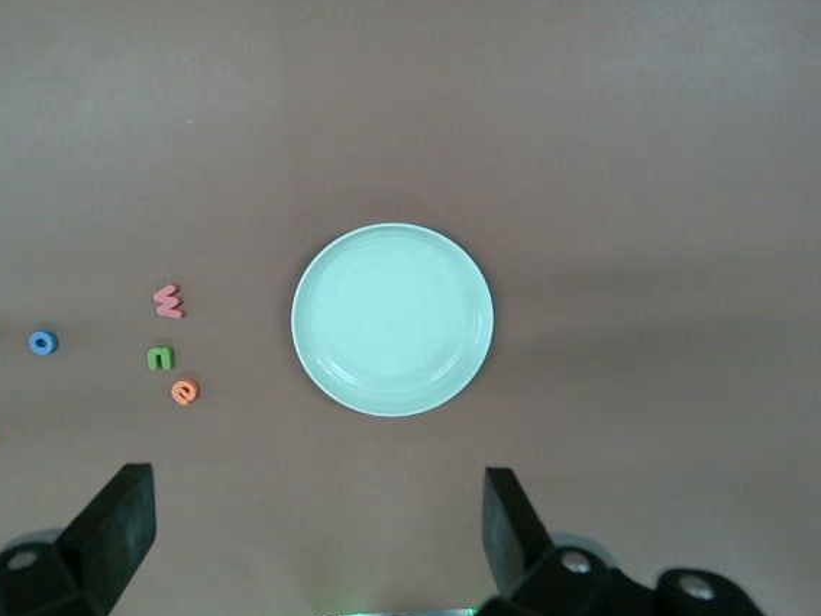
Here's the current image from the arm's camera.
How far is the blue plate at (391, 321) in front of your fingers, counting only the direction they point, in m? 0.406 meters.
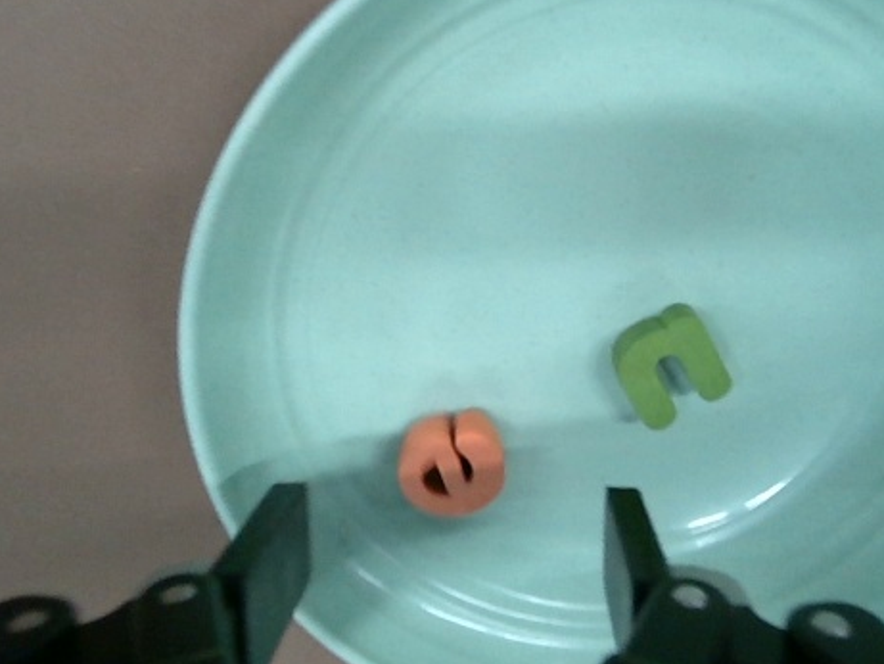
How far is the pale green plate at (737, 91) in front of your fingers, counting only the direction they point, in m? 0.006 meters.
